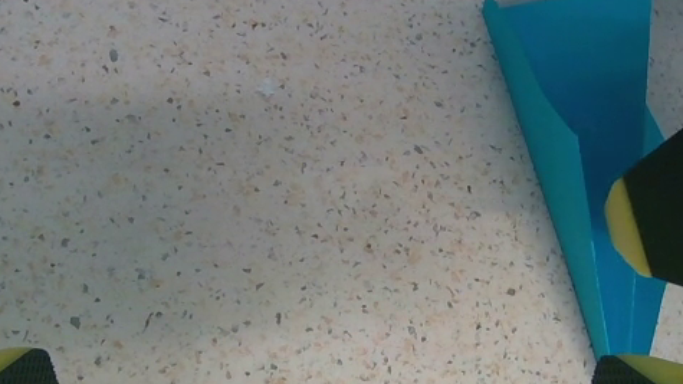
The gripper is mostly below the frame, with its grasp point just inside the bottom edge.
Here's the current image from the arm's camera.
[request] Are my finger tips less than 50 cm off from the paper plane at 581,87?
[reply] Yep
